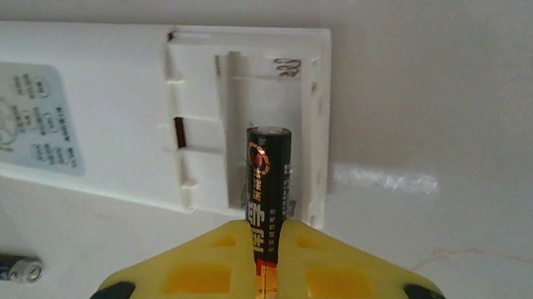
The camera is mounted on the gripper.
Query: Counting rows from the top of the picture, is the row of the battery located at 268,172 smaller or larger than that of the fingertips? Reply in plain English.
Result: The row number is smaller for the battery located at 268,172.
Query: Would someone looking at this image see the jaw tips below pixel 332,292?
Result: No.
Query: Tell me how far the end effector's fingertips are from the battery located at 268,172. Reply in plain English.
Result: 2.0 cm, roughly.
